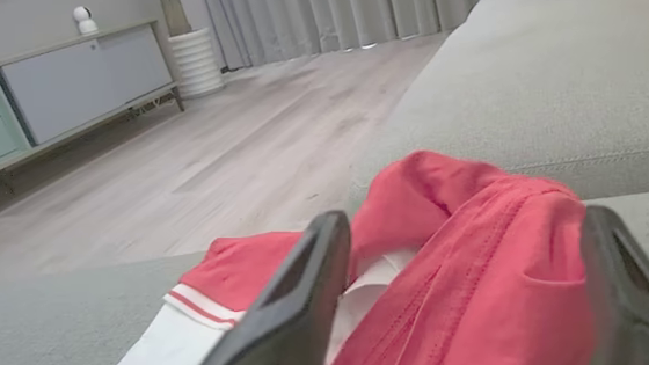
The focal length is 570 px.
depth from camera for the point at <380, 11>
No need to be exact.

382 centimetres or so.

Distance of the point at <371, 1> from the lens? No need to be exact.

Around 381 centimetres.

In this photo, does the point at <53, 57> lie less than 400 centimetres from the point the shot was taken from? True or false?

True.

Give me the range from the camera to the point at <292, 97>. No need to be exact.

I'd say 290 centimetres.

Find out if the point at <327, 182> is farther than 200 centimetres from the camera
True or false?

False.

